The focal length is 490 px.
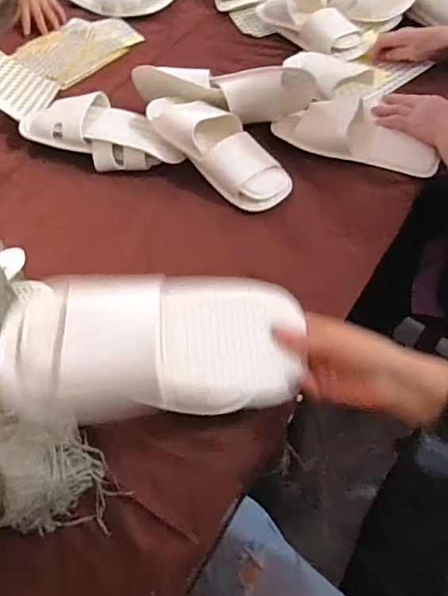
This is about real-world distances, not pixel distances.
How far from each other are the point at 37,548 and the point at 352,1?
3.471 ft

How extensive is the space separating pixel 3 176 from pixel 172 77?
0.324 metres

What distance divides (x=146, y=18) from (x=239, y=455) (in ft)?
3.251

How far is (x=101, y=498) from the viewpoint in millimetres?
502

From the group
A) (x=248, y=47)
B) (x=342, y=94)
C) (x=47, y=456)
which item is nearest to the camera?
(x=47, y=456)

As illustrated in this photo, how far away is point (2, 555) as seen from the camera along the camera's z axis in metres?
0.485

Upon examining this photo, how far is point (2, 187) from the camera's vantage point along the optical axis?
0.791 metres

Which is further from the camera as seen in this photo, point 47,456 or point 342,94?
point 342,94

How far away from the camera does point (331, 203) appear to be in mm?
696

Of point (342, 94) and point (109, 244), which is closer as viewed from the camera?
point (109, 244)

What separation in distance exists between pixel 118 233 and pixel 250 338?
349mm

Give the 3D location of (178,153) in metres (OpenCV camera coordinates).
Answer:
(-0.073, -0.230, 0.770)

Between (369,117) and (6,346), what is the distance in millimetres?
688

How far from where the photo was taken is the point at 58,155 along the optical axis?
0.808 meters

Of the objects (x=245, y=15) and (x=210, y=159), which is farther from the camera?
(x=245, y=15)

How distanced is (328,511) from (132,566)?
82.9 centimetres

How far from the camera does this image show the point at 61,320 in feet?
1.306

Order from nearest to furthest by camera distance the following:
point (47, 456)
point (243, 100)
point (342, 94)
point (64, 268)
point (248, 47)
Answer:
point (47, 456) → point (64, 268) → point (243, 100) → point (342, 94) → point (248, 47)

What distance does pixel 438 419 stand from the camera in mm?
423

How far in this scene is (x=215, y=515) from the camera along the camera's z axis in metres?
0.500

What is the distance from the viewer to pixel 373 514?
803 millimetres

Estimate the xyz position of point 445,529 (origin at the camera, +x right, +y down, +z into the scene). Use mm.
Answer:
(323, 337, 748)

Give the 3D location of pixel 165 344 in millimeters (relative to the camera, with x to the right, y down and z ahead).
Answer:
(-49, 38, 414)
